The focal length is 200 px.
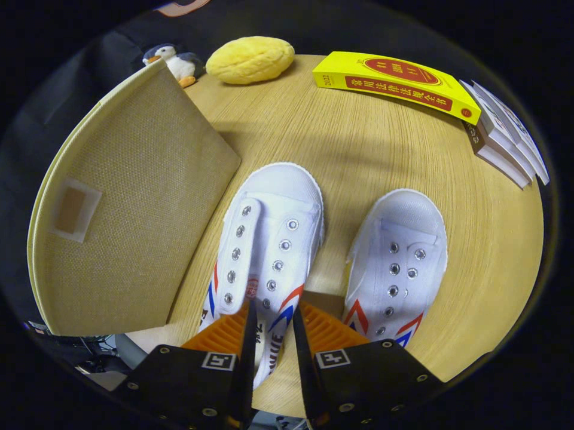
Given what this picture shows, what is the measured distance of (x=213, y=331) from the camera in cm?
8.9

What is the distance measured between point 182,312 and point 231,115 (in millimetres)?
321

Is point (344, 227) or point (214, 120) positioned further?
point (214, 120)

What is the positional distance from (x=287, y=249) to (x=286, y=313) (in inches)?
2.10

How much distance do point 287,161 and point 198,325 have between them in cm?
22.9

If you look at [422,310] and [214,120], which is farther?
[214,120]

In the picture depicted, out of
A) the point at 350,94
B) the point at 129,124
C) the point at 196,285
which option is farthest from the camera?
the point at 350,94

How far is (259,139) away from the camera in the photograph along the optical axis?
0.744 feet

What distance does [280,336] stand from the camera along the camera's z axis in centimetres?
12.0

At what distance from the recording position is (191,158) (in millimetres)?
148

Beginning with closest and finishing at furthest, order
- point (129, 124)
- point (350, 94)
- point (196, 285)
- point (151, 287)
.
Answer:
point (129, 124), point (151, 287), point (196, 285), point (350, 94)

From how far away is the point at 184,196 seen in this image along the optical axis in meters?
0.155

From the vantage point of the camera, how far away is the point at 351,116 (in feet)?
0.687

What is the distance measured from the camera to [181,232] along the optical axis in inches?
6.49

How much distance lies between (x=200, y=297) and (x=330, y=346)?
0.496 feet

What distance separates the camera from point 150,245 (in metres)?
0.134

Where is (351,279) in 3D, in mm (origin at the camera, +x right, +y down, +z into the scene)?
(47, 52, 128)

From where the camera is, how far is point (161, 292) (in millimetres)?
155

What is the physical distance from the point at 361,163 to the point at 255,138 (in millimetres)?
133

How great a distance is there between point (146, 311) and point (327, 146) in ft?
0.915

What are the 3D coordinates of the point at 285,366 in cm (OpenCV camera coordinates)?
(0.3, 16.5, 13.2)

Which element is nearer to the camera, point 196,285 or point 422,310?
point 422,310

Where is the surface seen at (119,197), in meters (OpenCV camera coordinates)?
(-0.112, -0.016, 0.097)
